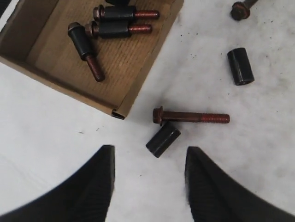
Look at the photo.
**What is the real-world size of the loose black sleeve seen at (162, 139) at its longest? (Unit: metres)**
about 0.034 m

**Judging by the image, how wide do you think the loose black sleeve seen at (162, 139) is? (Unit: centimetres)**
about 1.7 cm

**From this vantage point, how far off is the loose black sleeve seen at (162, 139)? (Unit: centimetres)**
about 22.0 cm

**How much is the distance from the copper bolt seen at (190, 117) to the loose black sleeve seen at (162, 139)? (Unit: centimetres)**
about 3.5 cm

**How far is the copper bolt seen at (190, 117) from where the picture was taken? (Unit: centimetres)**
about 22.6 cm

